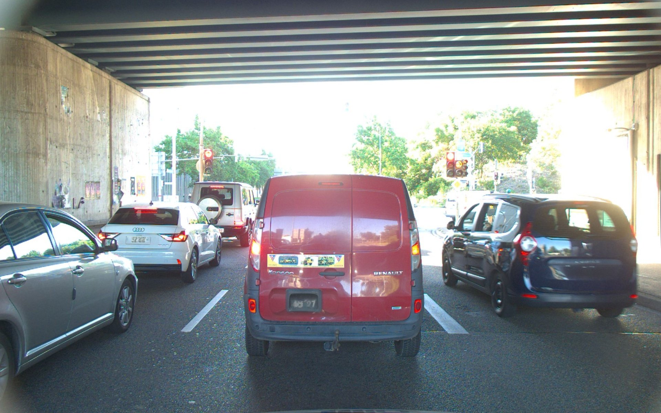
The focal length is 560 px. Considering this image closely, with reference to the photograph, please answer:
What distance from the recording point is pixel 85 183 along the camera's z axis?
14511mm

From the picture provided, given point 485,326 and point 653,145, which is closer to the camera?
point 485,326

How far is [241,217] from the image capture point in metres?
17.1

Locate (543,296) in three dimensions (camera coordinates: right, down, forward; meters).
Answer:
(2.48, 1.06, 6.63)

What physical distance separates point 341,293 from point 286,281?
1.65ft

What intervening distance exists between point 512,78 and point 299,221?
15182 mm

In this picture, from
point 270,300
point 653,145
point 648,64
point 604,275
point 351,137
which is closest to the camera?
point 270,300

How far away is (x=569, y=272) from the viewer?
6.60m

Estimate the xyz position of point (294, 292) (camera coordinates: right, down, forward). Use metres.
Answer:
(-0.37, 0.77, 5.04)

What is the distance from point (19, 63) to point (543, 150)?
4957 cm

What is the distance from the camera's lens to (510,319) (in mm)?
7334

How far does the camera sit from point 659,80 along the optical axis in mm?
14298

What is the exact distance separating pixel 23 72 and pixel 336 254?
400 inches

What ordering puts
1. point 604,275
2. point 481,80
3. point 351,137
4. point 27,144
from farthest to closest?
1. point 351,137
2. point 481,80
3. point 27,144
4. point 604,275

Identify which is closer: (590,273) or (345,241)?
(345,241)

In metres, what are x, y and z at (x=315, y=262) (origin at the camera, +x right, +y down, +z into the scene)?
(-0.19, 0.51, 5.07)

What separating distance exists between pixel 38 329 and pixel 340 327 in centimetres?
245

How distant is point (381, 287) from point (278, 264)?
0.96 meters

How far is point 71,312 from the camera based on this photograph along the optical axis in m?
4.90

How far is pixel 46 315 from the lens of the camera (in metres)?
4.45

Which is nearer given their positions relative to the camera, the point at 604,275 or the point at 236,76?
the point at 604,275

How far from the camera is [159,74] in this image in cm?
1760

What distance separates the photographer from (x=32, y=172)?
12.1 meters
